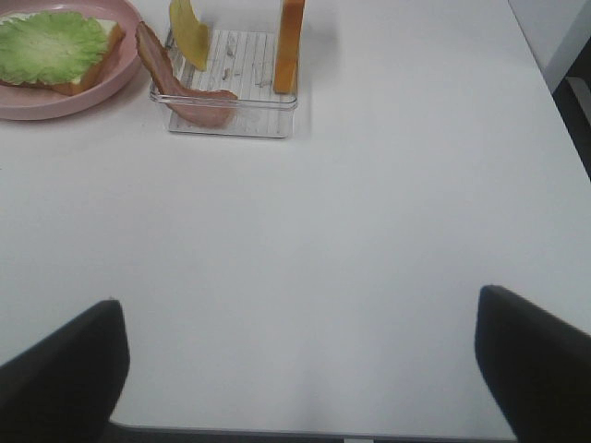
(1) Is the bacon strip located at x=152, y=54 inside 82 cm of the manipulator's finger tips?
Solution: Yes
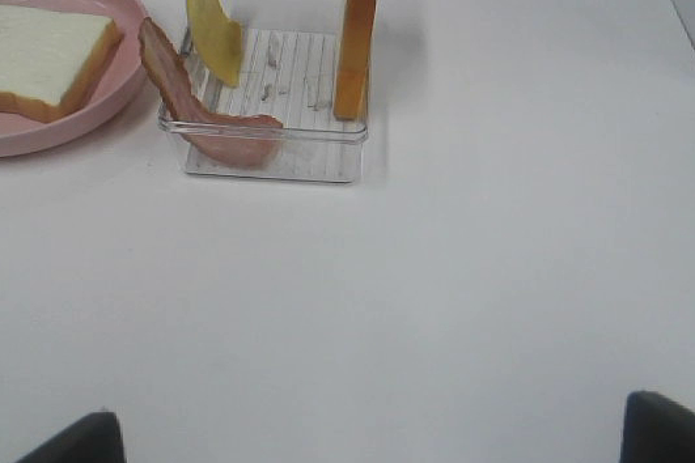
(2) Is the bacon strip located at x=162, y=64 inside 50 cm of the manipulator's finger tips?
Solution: Yes
